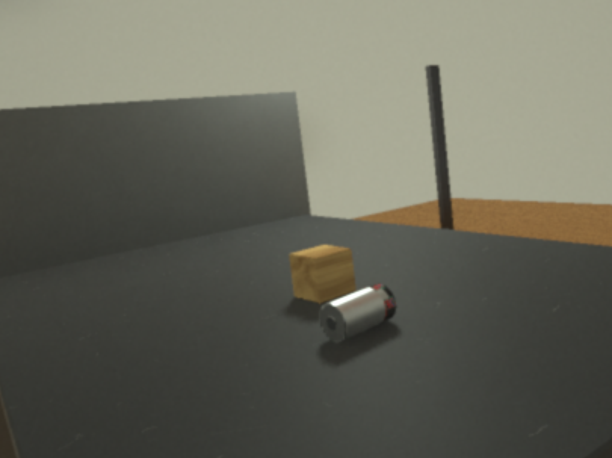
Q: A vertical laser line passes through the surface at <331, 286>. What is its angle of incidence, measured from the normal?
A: 90 deg
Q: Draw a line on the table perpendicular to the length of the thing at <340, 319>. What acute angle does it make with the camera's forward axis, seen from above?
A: 40 deg
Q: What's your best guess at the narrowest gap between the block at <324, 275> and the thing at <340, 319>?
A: 76 mm
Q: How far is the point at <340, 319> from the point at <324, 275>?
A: 126 mm
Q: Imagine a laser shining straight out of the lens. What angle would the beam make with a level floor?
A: 9 deg
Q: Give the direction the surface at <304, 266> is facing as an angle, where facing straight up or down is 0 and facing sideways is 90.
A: 90 deg
